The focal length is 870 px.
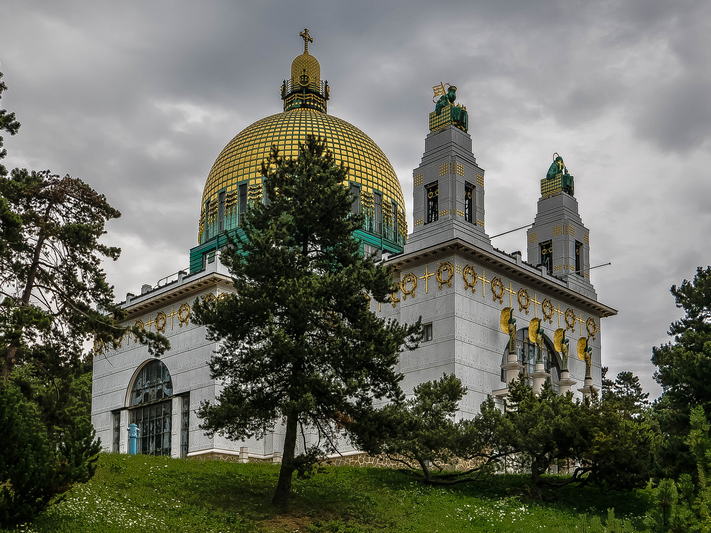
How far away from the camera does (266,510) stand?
71.3 ft

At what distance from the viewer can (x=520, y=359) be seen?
36.1m

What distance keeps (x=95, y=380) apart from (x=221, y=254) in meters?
24.2

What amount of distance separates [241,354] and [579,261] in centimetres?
2412

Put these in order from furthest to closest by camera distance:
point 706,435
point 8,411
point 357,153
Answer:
point 357,153, point 8,411, point 706,435

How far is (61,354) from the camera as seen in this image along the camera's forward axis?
25.4 m

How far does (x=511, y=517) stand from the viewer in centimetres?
2358

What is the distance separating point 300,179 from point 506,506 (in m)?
10.8

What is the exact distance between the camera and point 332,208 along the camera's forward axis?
2352 cm

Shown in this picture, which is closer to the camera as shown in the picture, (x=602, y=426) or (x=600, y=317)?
(x=602, y=426)

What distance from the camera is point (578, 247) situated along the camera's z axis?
42.6 meters

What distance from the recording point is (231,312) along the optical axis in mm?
22280

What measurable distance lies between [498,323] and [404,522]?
14357 mm

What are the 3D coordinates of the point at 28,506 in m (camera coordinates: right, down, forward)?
(-6.41, 4.70, 17.17)

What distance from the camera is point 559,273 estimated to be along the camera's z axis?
4096cm

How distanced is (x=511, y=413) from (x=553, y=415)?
1.59m

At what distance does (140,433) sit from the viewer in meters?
40.8

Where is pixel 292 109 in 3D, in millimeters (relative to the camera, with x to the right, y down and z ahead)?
(-3732, -9223, 51486)

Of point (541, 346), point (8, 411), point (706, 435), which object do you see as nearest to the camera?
point (706, 435)

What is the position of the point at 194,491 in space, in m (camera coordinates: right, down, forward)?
(-4.18, 5.83, 22.71)

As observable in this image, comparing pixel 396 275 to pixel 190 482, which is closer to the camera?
pixel 190 482

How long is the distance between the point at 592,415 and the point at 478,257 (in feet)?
34.9

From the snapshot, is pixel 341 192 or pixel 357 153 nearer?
pixel 341 192
